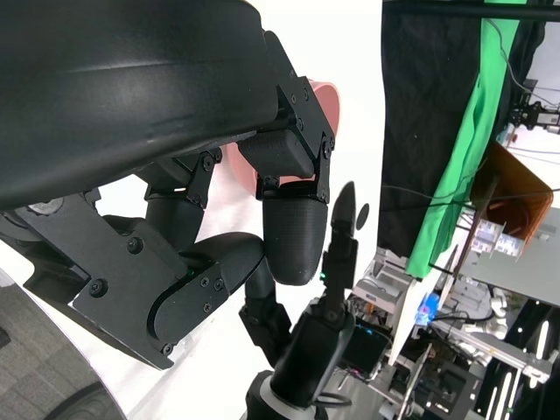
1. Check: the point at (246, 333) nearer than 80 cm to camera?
yes
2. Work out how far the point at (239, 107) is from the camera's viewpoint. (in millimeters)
84
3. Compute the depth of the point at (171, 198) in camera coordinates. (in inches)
5.3
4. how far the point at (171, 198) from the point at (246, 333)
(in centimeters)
37.8
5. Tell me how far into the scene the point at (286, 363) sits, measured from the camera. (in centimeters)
27.1
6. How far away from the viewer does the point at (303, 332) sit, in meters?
0.274
